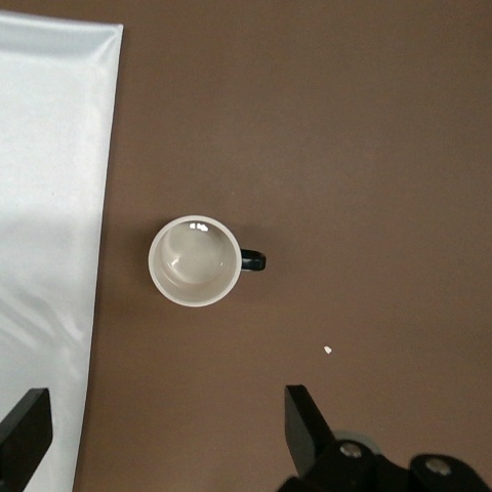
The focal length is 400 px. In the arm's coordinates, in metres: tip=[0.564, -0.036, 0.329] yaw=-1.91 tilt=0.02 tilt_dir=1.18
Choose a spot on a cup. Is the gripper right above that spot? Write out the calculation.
Cup: pixel (198, 260)
Going straight down, the gripper lands at: (189, 266)
Gap right in the picture ≈ 0.012 m
Gap up in the picture ≈ 0.006 m
Picture right, in the arm's axes = (cos(yaw), sin(yaw)) = (cos(-1.91), sin(-1.91)) = (-0.333, -0.943)
Picture up, in the arm's axes = (-sin(yaw), cos(yaw)) = (0.943, -0.333)
Move = gap right × picture right + gap up × picture up = 0.012 × (-0.333, -0.943) + 0.006 × (0.943, -0.333) = (0.002, -0.013) m
New position = tip + move = (0.564, -0.036) + (0.002, -0.013) = (0.566, -0.049) m
Length of the move = √(0.002² + (-0.013)²) = 0.013 m
Lined up (within 0.02 m)? 0.013 < 0.02, so yes
